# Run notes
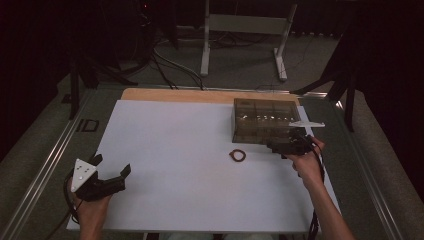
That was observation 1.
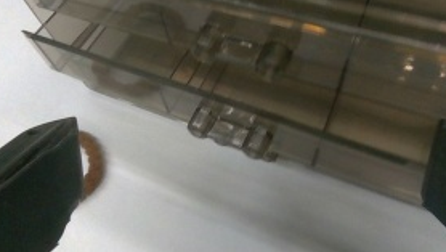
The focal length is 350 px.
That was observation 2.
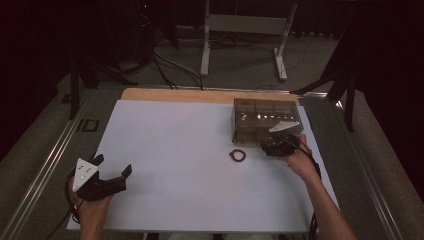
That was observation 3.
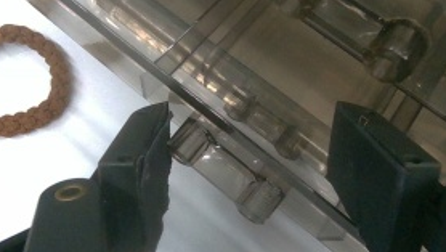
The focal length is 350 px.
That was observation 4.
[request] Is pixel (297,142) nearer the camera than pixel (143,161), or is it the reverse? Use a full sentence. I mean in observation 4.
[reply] Measured from the camera, the closer of pixel (297,142) and pixel (143,161) is pixel (143,161).
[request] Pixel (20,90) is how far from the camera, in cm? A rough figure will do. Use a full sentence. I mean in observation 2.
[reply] Seen from the camera, pixel (20,90) lies at a depth of 24 cm.
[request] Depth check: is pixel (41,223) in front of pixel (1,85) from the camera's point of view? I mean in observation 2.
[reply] Yes.
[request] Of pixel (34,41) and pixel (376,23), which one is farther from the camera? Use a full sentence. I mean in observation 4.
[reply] Given pixel (376,23) and pixel (34,41), the farther one from the lens is pixel (34,41).
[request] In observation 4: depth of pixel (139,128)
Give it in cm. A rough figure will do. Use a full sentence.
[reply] Seen from the camera, pixel (139,128) lies at a depth of 8 cm.
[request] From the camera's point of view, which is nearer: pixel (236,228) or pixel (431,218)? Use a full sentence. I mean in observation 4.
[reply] Between pixel (236,228) and pixel (431,218), the one that comes first in depth is pixel (431,218).
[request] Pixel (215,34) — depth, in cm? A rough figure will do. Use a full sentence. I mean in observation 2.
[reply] Along the camera's viewing axis, pixel (215,34) is 13 cm out.
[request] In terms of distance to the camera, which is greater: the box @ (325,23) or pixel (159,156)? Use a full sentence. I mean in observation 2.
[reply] Comparing the box @ (325,23) with pixel (159,156), the object at greater depth is pixel (159,156).
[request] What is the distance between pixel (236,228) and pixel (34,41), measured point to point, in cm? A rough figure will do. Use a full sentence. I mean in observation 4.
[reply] The direct distance between pixel (236,228) and pixel (34,41) works out to 12 cm.
